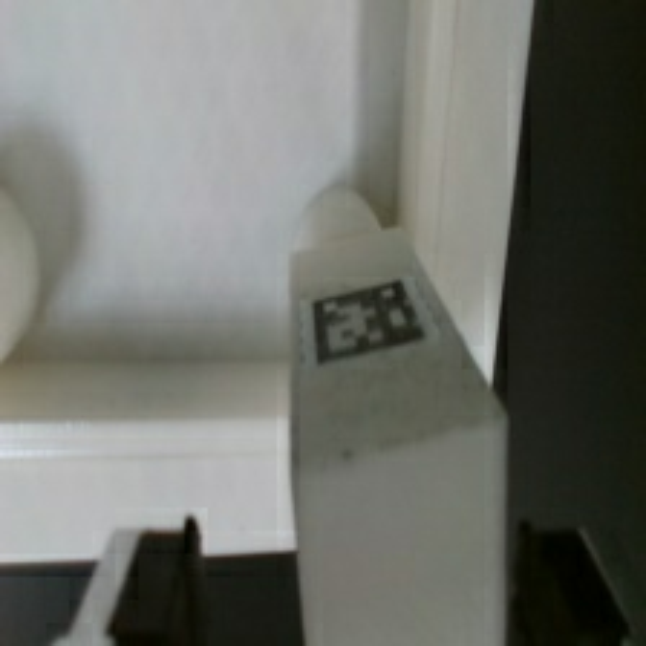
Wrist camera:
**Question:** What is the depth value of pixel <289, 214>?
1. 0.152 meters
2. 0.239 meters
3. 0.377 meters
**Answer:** 1. 0.152 meters

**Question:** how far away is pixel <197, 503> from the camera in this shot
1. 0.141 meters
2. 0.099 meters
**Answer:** 1. 0.141 meters

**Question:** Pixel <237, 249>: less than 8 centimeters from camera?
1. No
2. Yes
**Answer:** 1. No

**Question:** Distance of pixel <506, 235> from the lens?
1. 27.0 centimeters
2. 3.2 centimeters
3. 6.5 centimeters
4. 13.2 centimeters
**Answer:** 4. 13.2 centimeters

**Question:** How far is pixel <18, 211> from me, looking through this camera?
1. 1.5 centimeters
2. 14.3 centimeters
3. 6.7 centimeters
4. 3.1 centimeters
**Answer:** 2. 14.3 centimeters

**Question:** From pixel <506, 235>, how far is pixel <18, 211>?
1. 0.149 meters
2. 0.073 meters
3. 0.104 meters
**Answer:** 1. 0.149 meters

